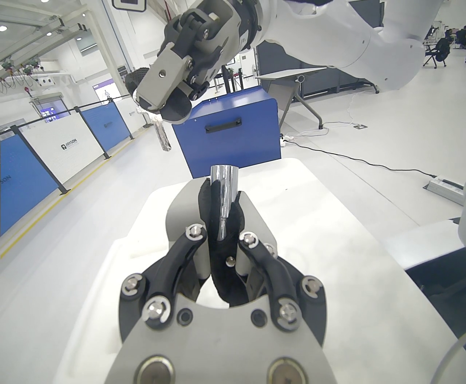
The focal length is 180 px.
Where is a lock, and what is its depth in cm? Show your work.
Pixel: (222, 196)
Opposite edges: (222, 240), (224, 164)
Size in pixels = √((224 - 222)² + (240 - 164)²) = 76 px
Actual size ≈ 5.1 cm
Depth = focal length × actual size / size in pixels = 180 × 5.1 / 76 = 12.1 cm
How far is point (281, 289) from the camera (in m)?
0.067
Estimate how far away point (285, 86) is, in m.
2.284
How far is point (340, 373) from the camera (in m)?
0.187
